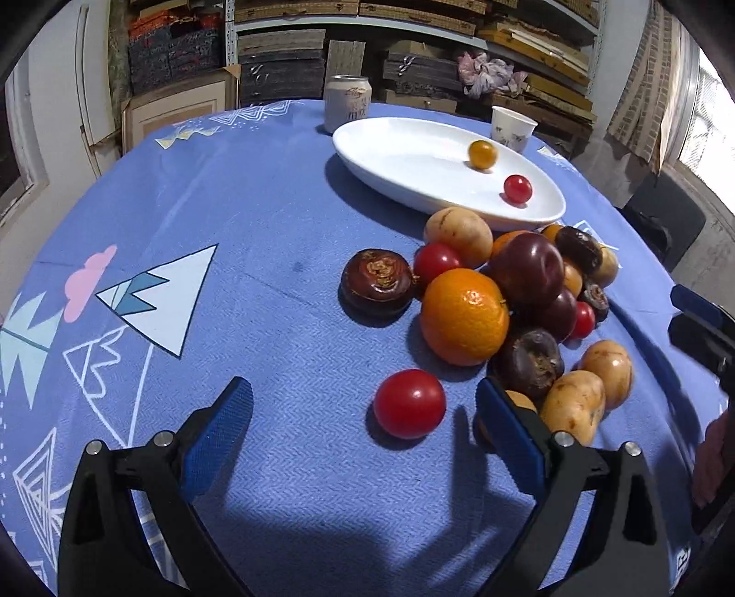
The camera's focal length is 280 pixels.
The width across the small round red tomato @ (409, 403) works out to 2.9cm.
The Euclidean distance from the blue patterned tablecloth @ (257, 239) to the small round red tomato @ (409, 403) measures 15.4cm.
